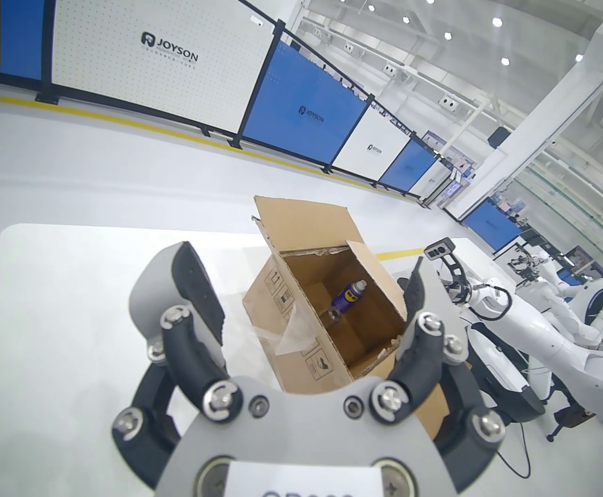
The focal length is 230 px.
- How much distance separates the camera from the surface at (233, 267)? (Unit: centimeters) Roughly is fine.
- It's 53 centimeters away.
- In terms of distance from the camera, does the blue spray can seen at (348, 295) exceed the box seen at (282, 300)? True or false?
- True
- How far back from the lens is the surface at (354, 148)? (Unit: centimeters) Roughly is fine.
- The depth is 328 centimeters.
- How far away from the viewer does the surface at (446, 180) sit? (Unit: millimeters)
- The surface at (446, 180) sits about 5354 millimeters away.
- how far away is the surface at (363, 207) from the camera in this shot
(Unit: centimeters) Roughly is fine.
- About 317 centimeters from the camera.
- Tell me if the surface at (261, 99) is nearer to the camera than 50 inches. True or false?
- False
